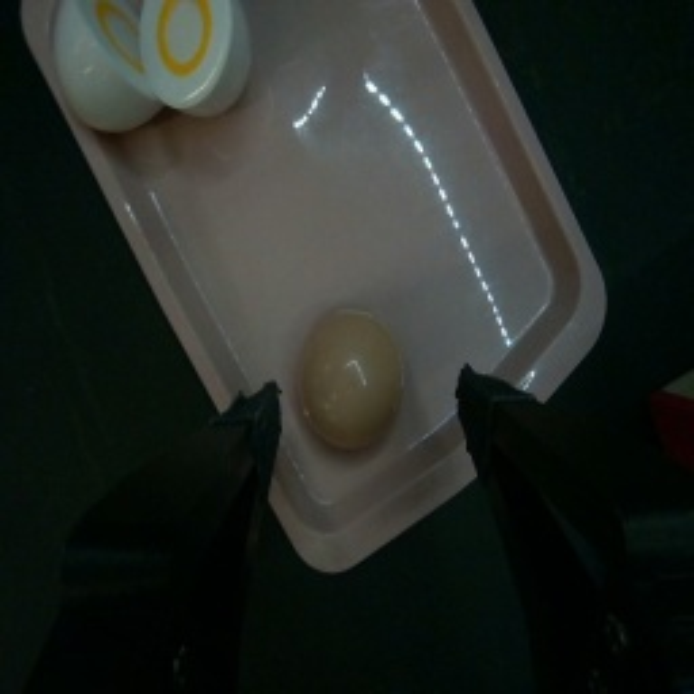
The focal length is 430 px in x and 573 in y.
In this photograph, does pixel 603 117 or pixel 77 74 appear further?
pixel 603 117

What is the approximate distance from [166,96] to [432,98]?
107 mm

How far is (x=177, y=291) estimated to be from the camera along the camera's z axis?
0.574ft

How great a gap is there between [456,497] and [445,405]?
0.103 ft

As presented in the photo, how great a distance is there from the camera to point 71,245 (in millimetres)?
185

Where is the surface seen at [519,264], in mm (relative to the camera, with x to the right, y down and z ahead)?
(73, -26, 182)

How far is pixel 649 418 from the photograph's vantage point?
0.186 meters

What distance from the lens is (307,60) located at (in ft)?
0.596

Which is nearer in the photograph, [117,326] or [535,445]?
[535,445]

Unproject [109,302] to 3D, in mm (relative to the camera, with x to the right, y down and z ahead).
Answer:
(-105, -14, 185)

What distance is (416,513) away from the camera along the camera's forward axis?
0.175 metres

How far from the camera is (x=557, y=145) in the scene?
18.4 cm

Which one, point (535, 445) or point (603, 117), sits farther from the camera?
point (603, 117)

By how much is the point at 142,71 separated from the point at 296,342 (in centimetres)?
9.8

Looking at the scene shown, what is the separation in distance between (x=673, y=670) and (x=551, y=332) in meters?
0.125

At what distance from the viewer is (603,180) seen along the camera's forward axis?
0.604 ft

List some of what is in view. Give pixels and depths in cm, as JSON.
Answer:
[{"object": "plate", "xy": [326, 191], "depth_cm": 18.3}, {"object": "tan eggshell", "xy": [348, 375], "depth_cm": 16.1}]

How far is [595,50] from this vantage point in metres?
0.184
